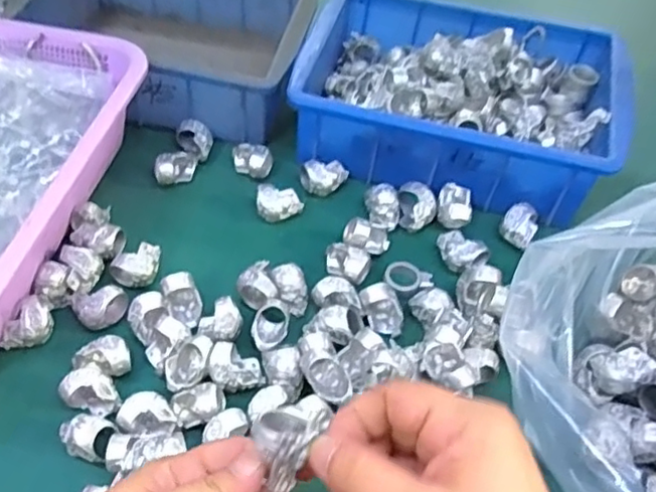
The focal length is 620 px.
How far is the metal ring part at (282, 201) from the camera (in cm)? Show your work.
Opposite edges: (255, 204), (304, 204)
True size ≈ 3.7 cm
Size in the image = 304 - 255 = 49 px
Depth = focal length × true size / size in the image = 620 × 3.7 / 49 = 46.8 cm
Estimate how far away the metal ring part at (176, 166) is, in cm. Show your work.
Opposite edges: (153, 165), (197, 165)
True size ≈ 3.5 cm
Size in the image = 197 - 153 = 44 px
Depth = focal length × true size / size in the image = 620 × 3.5 / 44 = 49.3 cm
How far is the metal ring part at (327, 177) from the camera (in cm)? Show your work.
Opposite edges: (299, 176), (348, 176)
True size ≈ 3.9 cm
Size in the image = 348 - 299 = 49 px
Depth = focal length × true size / size in the image = 620 × 3.9 / 49 = 49.3 cm
